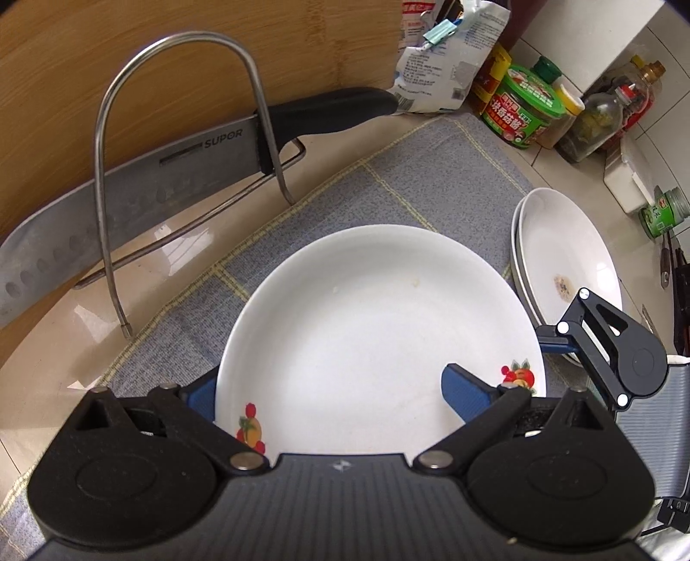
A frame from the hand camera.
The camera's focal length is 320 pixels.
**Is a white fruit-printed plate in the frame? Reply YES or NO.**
YES

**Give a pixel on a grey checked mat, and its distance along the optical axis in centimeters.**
x=431, y=186, 28 centimetres

